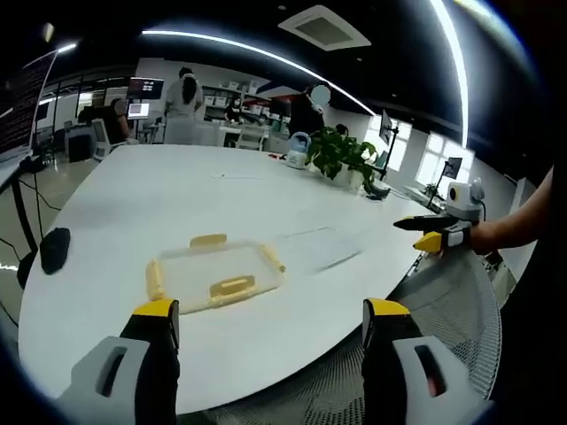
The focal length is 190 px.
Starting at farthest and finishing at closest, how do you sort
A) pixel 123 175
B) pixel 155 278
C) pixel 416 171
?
1. pixel 416 171
2. pixel 123 175
3. pixel 155 278

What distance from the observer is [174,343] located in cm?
6.5

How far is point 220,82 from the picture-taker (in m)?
4.25

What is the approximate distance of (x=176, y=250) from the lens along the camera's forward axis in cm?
26.6

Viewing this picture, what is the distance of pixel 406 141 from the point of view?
4384mm

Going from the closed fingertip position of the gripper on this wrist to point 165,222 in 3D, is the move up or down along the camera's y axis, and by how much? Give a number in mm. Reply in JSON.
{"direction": "up", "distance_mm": 34}

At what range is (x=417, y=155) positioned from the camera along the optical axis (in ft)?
13.63

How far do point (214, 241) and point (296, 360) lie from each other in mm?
210

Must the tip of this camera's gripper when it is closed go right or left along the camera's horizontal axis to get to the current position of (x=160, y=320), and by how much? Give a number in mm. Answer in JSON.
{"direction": "left", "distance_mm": 56}

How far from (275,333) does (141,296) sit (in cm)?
17.5

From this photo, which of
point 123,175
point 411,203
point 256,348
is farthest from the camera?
point 411,203

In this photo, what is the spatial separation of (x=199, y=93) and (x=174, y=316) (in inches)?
125.52

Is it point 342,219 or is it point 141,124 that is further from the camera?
point 141,124

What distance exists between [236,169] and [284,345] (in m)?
0.68

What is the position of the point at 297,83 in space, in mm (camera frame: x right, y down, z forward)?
(557, -3993, 4722)

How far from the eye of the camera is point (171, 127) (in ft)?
4.26

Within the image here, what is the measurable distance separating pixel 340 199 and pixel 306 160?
0.42 meters

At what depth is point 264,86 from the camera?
15.866ft

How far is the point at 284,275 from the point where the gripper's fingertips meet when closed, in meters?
0.17

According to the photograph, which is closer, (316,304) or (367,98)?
(316,304)

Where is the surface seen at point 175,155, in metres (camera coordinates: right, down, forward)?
(-0.494, -0.281, 0.771)

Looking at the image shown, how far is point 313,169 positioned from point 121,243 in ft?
3.40

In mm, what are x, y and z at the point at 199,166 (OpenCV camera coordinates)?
(-312, -186, 678)

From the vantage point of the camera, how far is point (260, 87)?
480.8 centimetres

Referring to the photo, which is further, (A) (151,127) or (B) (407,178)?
(B) (407,178)

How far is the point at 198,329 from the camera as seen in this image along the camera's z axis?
0.544 ft

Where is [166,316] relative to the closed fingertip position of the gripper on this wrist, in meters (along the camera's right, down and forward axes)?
(-0.054, 0.002, -0.052)
